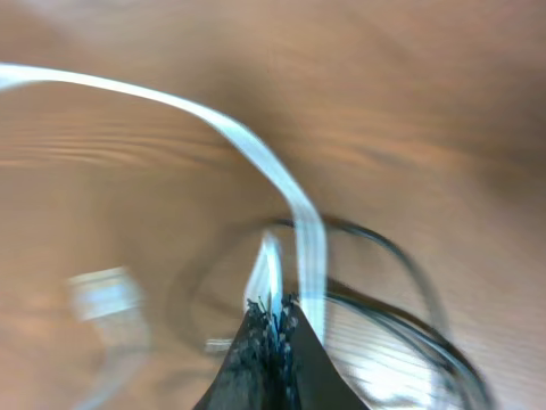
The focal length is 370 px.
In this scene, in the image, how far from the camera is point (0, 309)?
0.50 meters

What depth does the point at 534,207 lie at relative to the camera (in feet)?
0.75

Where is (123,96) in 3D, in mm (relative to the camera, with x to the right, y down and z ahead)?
(-185, -135, 451)

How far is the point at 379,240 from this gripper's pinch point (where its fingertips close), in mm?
192

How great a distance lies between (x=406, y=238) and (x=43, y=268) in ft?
1.46

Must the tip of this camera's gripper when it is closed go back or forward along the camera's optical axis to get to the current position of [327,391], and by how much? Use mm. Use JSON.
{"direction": "back", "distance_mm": 38}

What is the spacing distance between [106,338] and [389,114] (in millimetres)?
356

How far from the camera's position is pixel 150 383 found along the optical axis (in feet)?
1.14

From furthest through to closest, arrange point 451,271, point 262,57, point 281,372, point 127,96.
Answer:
point 127,96, point 262,57, point 451,271, point 281,372

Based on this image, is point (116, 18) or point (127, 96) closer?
point (127, 96)

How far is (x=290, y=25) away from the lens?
0.35 m

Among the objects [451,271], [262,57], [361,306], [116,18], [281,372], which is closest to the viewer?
[281,372]

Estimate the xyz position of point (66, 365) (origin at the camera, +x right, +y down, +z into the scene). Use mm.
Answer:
(-234, 181, 410)

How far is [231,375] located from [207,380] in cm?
28.6

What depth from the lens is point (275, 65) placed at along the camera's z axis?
1.136ft

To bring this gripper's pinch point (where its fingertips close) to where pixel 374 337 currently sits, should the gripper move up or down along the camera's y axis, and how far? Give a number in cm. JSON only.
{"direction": "down", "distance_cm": 5.8}

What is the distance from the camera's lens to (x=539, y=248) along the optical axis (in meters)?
0.22

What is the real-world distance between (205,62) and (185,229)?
0.591 ft

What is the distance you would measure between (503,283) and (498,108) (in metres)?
0.11

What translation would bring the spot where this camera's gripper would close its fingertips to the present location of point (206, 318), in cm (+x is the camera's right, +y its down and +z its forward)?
(-5.7, 6.7, 23.5)

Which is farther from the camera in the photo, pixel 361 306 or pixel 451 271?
pixel 361 306

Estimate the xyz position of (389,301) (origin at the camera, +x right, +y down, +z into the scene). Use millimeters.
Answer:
(81, 67, 258)

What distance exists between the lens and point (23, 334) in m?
0.46

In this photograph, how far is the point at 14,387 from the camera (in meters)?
0.45

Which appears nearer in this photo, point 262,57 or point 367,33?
point 367,33

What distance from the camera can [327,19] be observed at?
1.076 ft

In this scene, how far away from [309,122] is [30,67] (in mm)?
529
